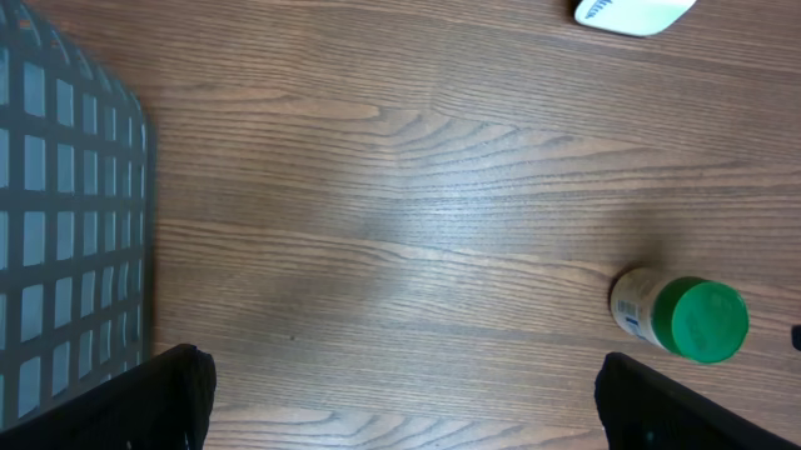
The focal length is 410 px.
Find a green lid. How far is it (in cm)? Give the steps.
Pixel: (698, 308)
Endpoints: (688, 357), (713, 282)
Span in the image = sqrt((713 - 688)^2 + (357 - 282)^2) = 79 px
True span ≈ 5.7 cm
Depth = focal length * true span / span in the image = 410 * 5.7 / 79 = 29.6 cm
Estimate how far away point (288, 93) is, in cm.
36.2
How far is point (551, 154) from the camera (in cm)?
38.6
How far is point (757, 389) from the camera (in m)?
0.41
